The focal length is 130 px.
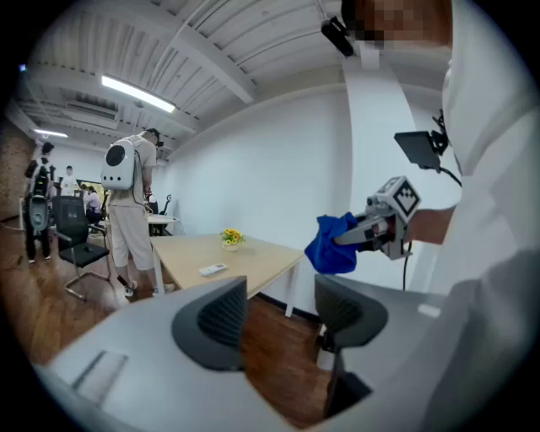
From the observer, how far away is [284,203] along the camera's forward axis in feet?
4.084

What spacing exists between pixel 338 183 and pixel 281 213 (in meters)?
0.601

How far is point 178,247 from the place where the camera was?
77.0 centimetres

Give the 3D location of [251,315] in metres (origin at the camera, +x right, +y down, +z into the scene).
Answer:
(-0.214, 1.056, 1.085)

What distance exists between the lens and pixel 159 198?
3544 mm

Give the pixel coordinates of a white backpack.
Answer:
[119, 167]

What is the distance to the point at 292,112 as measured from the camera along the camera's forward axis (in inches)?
48.88

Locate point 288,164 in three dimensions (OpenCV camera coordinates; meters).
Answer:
(0.165, -0.504, 1.243)

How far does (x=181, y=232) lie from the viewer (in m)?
2.438

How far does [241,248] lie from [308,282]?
68.8 centimetres

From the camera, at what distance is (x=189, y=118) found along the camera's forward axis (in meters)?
2.009

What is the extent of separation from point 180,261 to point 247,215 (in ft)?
3.085

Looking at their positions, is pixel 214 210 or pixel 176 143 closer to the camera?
pixel 214 210

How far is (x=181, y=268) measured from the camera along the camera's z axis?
529 millimetres

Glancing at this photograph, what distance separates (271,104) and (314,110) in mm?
664

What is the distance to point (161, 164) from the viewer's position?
3.473 metres

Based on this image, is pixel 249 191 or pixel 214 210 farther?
pixel 214 210
